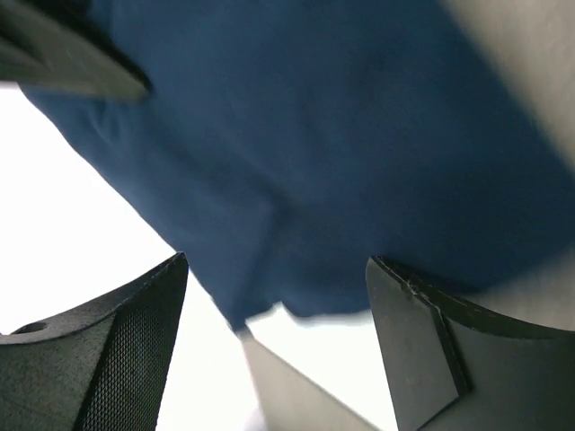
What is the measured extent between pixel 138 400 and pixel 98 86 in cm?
13.2

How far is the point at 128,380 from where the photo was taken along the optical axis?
9.0 cm

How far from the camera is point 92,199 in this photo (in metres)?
0.475

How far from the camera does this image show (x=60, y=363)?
6.2 cm

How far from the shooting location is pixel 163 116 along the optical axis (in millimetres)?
172

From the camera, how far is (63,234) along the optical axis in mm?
457

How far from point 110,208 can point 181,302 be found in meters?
0.404

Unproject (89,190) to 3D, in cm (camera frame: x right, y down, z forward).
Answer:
(-26.9, -3.6, 47.2)

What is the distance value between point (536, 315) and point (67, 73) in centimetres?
22.4

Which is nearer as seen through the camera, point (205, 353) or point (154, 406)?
point (154, 406)

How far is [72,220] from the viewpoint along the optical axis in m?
0.462

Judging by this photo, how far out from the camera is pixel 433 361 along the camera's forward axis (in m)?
0.086

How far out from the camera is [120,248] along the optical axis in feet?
1.620

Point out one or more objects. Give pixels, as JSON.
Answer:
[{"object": "navy shirt", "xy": [340, 135]}]

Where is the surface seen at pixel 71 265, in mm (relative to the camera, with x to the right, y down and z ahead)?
(-287, 63, 462)

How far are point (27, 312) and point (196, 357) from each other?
0.238 m

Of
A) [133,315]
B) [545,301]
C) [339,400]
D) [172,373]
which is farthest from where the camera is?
[172,373]

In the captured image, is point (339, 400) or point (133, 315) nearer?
point (133, 315)
